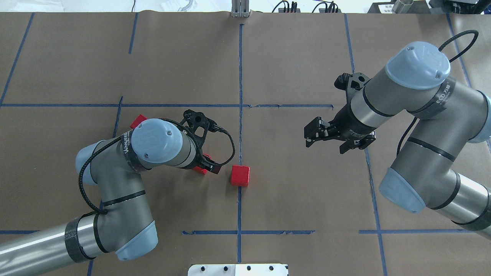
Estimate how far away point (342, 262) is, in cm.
73.4
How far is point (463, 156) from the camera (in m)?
0.844
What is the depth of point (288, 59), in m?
0.967
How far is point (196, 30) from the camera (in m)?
1.010
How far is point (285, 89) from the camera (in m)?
0.927
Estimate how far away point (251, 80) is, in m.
0.933
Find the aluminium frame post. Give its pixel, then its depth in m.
(239, 8), 0.993 m
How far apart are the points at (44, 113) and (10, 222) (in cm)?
34.4
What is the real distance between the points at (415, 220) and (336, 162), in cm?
26.8
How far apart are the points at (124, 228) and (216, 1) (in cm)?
106.6
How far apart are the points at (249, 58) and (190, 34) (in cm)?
24.1
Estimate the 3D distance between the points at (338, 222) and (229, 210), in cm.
31.4
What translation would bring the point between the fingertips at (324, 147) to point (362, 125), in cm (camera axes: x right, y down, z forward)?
3.2, -4.7, -14.9
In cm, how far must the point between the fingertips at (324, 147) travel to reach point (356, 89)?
17.8
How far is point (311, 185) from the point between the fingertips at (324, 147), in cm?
17.9
